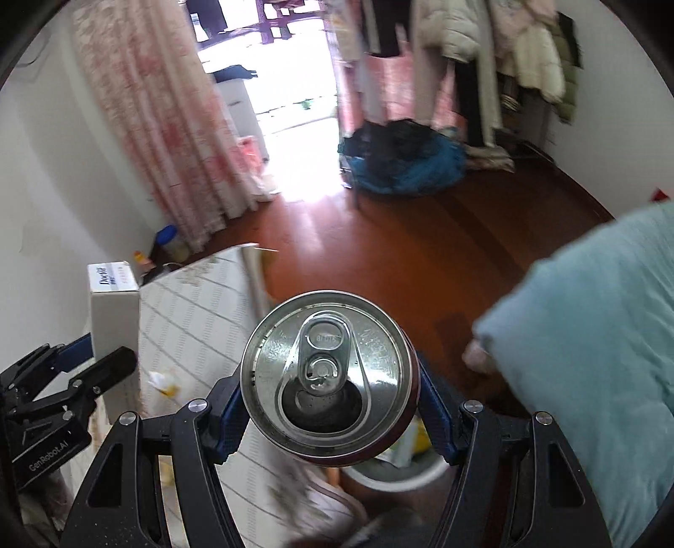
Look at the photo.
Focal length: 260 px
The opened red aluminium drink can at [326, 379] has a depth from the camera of eight centimetres.
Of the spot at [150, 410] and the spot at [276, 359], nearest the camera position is the spot at [276, 359].
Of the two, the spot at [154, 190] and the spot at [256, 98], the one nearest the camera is the spot at [154, 190].
